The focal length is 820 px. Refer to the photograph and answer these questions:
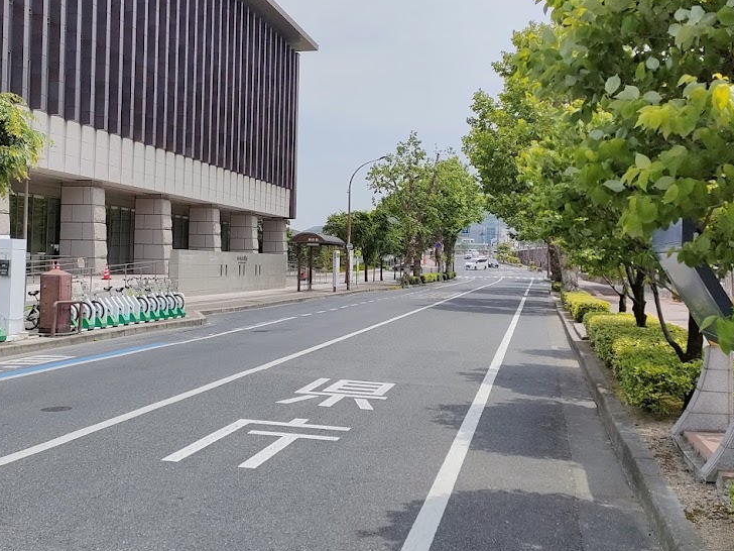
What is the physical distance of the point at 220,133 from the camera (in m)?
46.8

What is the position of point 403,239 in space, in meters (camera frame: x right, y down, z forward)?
(3.14, -3.17, 71.85)

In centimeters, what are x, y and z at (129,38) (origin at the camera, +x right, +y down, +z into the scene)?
(-1070, -1065, 3609)

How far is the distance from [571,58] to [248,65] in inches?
1928

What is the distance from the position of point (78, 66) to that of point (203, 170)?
1310 centimetres

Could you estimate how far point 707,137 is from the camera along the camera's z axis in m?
3.60

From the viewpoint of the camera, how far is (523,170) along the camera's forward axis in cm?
1377

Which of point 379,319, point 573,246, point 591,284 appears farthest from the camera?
point 591,284

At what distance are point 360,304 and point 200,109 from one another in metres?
16.2

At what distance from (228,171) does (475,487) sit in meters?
43.3

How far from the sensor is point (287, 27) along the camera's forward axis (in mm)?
56533

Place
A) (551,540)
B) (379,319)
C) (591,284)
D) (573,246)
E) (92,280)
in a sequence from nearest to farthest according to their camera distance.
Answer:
(551,540), (573,246), (379,319), (92,280), (591,284)

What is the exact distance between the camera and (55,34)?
1199 inches

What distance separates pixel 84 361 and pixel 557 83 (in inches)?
432

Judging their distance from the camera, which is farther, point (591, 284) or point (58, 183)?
point (591, 284)

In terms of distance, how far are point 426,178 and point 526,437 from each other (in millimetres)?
58811

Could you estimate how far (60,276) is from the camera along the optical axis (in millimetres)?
17421

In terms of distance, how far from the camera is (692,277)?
6.70 meters

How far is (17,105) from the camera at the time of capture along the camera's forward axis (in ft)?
61.4

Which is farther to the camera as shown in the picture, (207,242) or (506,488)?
(207,242)

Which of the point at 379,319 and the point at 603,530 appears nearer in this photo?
the point at 603,530

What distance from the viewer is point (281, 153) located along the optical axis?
59086 millimetres

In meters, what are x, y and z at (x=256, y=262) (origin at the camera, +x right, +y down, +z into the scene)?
(-6.12, -0.72, 45.26)
